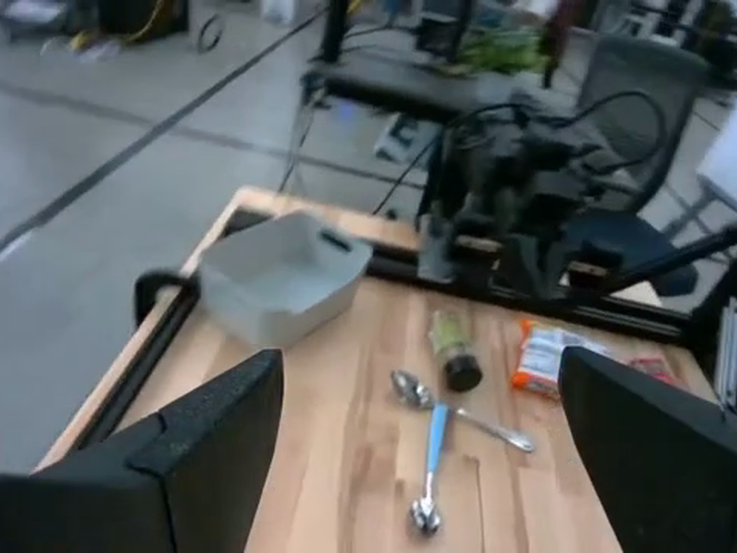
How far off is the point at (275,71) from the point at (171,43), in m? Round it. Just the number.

0.9

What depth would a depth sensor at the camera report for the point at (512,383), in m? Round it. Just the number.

0.6

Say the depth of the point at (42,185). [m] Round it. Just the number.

2.3

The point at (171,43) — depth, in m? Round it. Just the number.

4.4

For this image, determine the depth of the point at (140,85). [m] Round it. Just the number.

3.5

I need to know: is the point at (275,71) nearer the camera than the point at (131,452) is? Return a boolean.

False

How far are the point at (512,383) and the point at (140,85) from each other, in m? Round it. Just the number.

3.7

